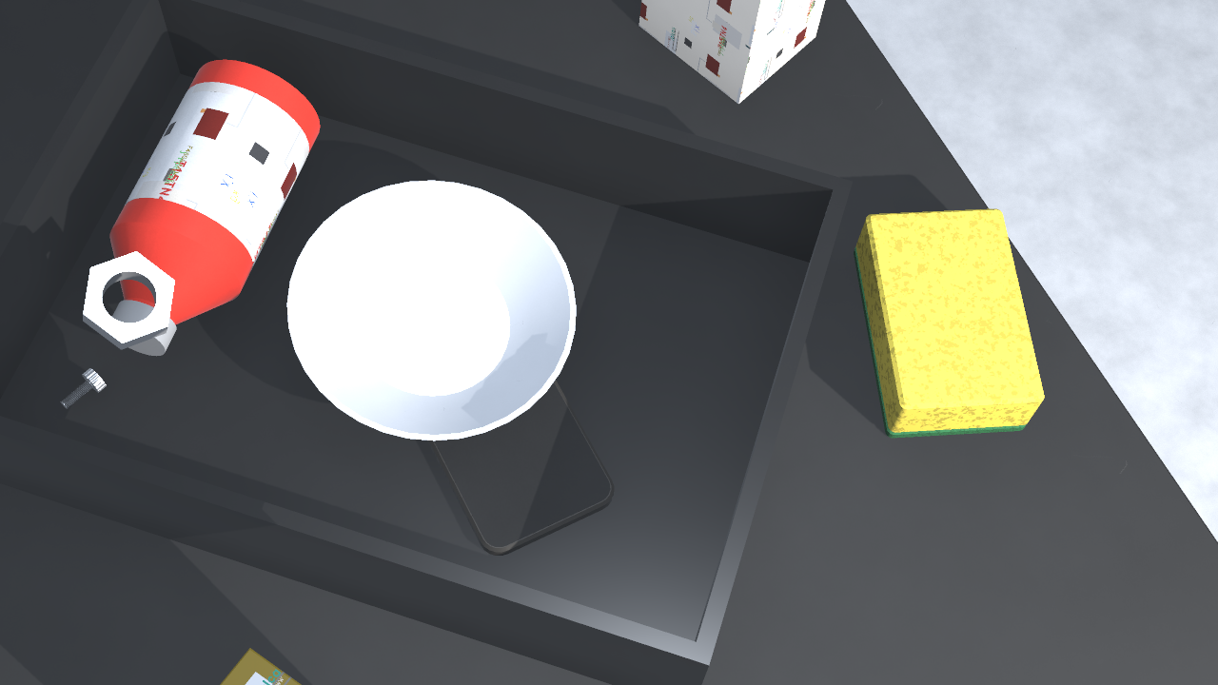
- What's the as-the-crow-flies distance from the spot at [501, 122] to the nut @ [128, 271] (centimeters)?
- Just about 20.7cm.
- So is the spot at [443, 151] further from the camera than 180cm, would you say? Yes or no?
- no
- I need the actual distance from the spot at [405, 215] to the bolt @ [84, 388], not the on-screen one. [centimeters]
- Roughly 18.1cm.
- Tell me the distance from the viewpoint to the nut @ [128, 271]. [centimeters]
- I'd say 76.3cm.
- What's the camera depth reading for the bottle @ [213, 190] (centimeters)?
- About 79.7cm from the camera.
- the depth at the bolt @ [84, 388] (centimeters)?
- Maybe 80.9cm.
- distance from camera to the plate @ [431, 310] (centimeters)?
- It's 82.9cm away.
